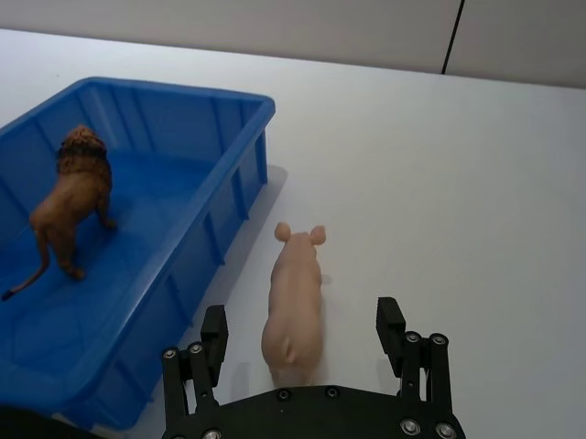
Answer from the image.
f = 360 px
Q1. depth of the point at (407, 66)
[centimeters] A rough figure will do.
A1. around 48 centimeters

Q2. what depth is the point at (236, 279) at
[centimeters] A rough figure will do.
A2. around 25 centimeters

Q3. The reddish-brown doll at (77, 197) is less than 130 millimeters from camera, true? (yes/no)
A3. no

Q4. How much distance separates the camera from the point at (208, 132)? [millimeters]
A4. around 312 millimeters

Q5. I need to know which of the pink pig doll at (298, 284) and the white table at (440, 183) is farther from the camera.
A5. the white table

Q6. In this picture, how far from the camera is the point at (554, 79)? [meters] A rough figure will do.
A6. around 0.44 meters

